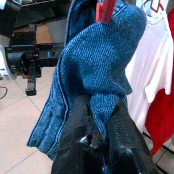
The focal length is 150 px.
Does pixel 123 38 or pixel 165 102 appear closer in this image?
pixel 123 38

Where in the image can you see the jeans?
(95, 69)

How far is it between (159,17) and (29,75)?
46.1 centimetres

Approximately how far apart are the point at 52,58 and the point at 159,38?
0.411 m

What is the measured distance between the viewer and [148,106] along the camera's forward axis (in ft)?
2.078

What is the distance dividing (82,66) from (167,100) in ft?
1.870

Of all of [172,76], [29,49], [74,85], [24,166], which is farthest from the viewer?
[24,166]

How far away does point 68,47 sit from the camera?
74mm

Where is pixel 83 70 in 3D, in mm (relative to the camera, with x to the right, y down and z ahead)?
(-2, -9, 78)

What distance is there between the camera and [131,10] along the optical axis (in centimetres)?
7.2

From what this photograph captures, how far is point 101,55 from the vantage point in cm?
7.0

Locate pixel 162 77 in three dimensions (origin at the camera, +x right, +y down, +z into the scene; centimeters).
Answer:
(25.9, -3.2, 50.1)

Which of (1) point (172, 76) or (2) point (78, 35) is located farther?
(1) point (172, 76)

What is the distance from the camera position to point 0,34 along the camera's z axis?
0.167 metres

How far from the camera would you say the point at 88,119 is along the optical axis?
6.2 cm

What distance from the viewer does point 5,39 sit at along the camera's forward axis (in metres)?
0.179

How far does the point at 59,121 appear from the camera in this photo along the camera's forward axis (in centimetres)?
11.3

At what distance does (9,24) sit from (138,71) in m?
0.607
